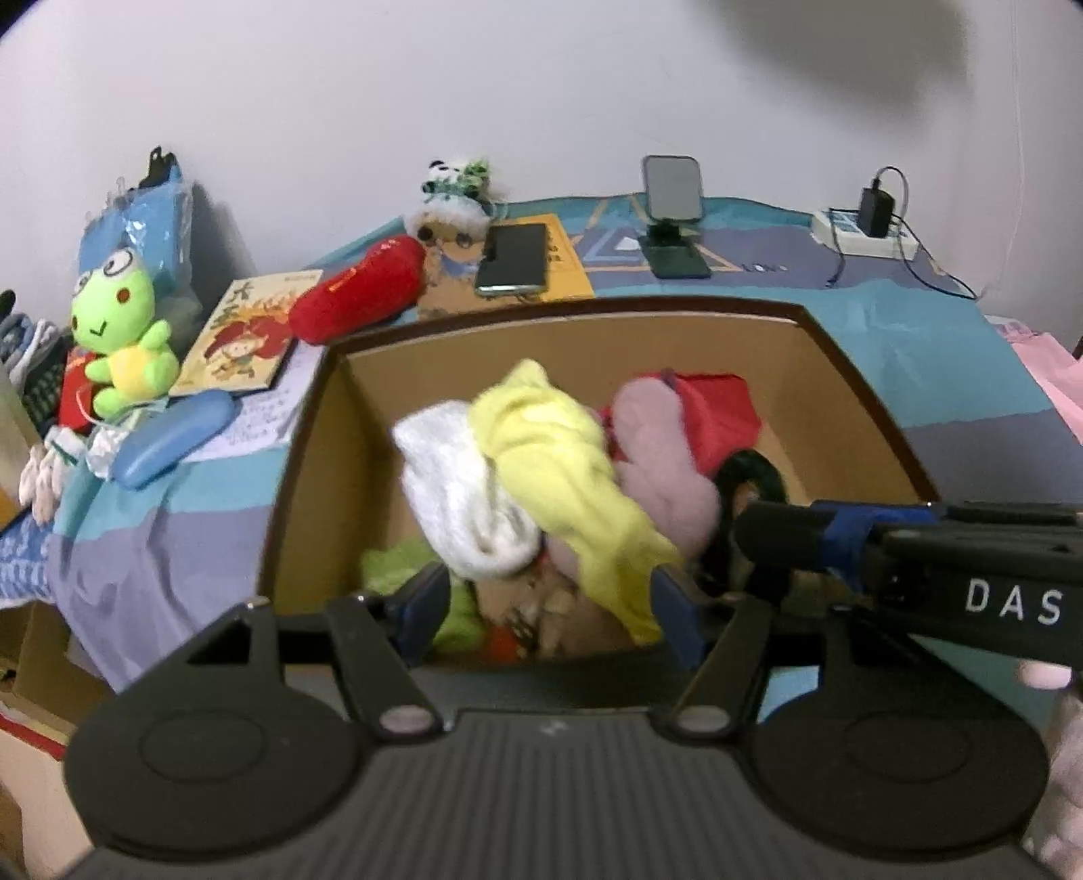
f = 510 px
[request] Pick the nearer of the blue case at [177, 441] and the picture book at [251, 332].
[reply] The blue case is nearer the lens.
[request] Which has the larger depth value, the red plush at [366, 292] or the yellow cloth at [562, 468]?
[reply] the red plush
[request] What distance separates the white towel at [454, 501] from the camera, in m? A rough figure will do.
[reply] It's 0.25 m away.
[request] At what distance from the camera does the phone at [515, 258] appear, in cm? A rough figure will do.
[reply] Depth: 54 cm.
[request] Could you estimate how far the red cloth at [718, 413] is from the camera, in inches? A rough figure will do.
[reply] 11 in from the camera.
